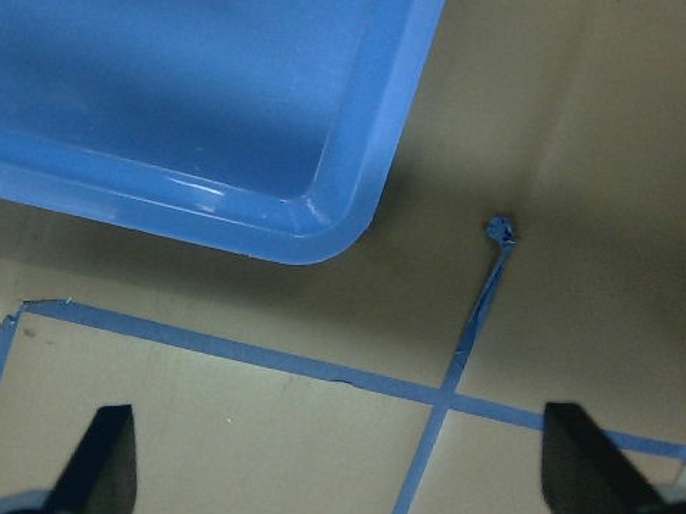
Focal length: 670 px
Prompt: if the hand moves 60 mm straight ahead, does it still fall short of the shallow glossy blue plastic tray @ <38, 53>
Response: Yes.

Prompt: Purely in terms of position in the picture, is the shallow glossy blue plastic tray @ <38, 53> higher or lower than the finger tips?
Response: Higher.

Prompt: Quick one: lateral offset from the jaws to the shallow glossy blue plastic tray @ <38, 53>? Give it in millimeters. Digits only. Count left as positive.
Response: +122

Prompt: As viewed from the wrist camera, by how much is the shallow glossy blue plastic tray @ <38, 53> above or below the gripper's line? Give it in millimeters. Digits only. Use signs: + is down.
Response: -95

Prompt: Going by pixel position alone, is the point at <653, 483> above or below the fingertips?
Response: Below.

